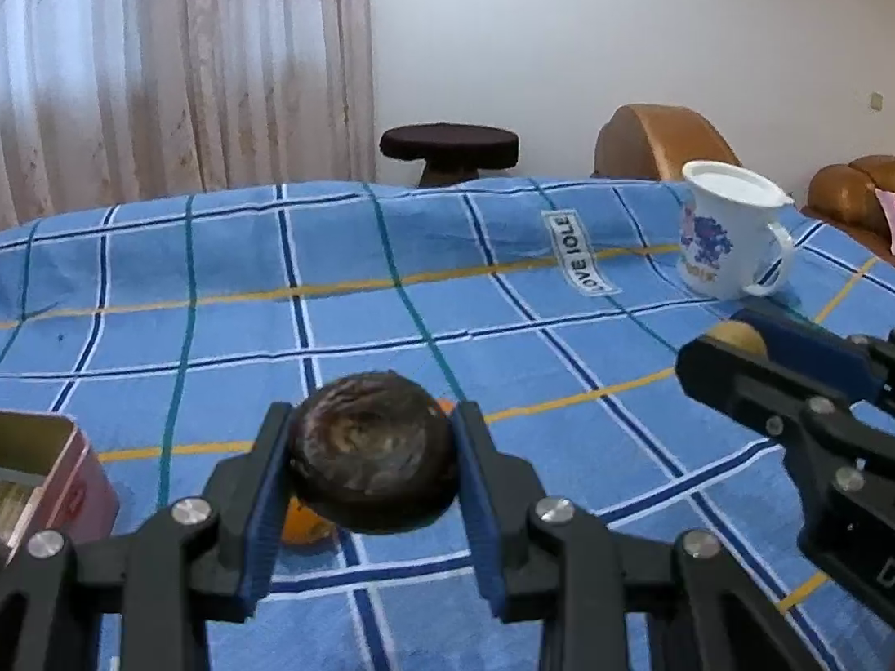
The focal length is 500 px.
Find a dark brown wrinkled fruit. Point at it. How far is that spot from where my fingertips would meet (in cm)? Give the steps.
Where the fingertips would meet: at (373, 420), depth ≈ 13.1 cm
Dark brown wrinkled fruit: at (371, 452), depth ≈ 9.9 cm
Ahead = object depth − fingertip depth = 9.9 − 13.1 = -3.2 cm
Right of the fingertips ≈ 0.0 cm
Down from the fingertips ≈ -0.2 cm
Straight-line distance = √(ahead² + right² + down²) = √((-3.2)² + 0.0² + (-0.2)²) = 3.2 cm
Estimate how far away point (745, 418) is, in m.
0.097
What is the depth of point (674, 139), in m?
1.167
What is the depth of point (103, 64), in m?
1.047
